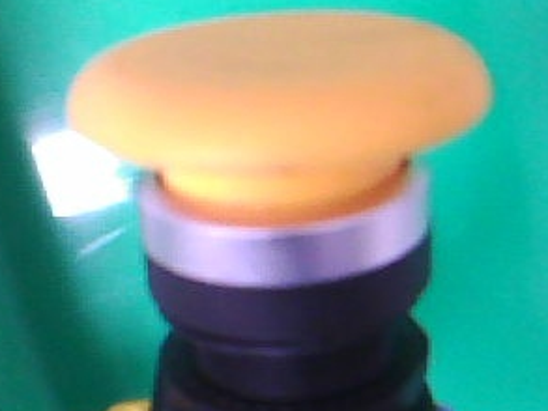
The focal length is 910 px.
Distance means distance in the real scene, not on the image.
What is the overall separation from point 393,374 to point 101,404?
5.25 inches

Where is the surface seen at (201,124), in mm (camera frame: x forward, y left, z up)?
(89, 7, 8)

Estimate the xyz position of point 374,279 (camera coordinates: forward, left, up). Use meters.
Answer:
(0.089, -0.010, -0.007)

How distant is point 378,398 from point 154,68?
4.2cm

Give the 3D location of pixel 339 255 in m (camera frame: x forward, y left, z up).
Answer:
(0.087, -0.006, -0.005)

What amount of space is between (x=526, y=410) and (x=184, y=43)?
0.15 meters

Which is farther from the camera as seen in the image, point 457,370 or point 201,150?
point 457,370

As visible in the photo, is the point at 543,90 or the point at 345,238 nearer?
the point at 345,238

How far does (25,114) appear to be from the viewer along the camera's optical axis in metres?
0.21

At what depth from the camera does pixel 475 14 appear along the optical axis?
0.697 ft

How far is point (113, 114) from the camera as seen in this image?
97 mm

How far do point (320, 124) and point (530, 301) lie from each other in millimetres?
146

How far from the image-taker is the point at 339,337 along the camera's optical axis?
0.293 feet

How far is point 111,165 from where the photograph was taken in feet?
0.69

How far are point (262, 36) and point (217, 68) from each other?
0.01 m

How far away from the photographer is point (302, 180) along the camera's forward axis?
89mm

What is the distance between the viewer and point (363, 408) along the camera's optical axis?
91mm

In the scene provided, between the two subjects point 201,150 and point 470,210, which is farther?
point 470,210

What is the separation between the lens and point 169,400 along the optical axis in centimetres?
9.6

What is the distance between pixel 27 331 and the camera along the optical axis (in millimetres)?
211
